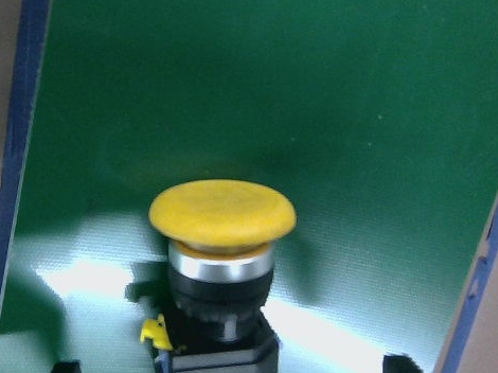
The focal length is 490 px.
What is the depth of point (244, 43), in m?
0.140
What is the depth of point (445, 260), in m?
0.166
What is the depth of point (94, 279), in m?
0.150
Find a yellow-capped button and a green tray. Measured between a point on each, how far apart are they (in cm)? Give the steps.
Yellow-capped button: pixel (214, 215), depth ~ 13.2 cm
Green tray: pixel (349, 75), depth ~ 14.7 cm
Difference in the image plane ~ 5.8 cm
Depth difference = 14.7 - 13.2 = 1.5 cm
Total distance = sqrt(difference in the image plane**2 + depth difference**2) = sqrt(5.8**2 + 1.5**2) = 6.0 cm
